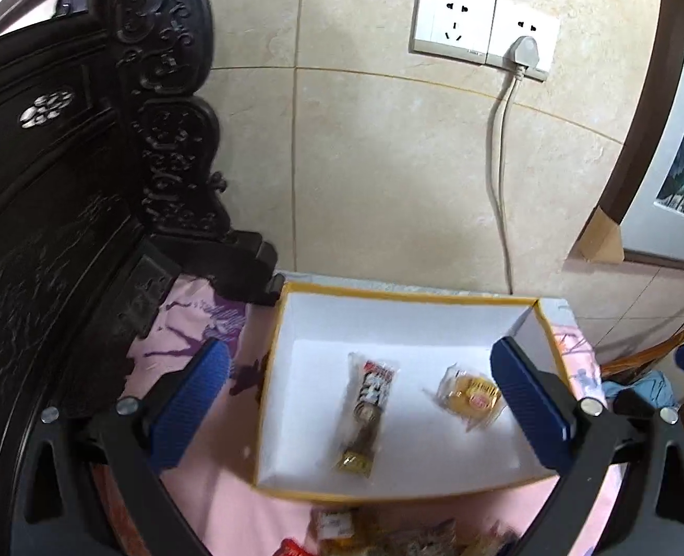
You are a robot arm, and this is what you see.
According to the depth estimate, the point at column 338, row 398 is 39.0 centimetres from the camera.
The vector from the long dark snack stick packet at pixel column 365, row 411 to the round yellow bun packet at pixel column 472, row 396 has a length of 13.3 centimetres.
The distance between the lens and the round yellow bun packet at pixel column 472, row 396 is 35.7 centimetres.
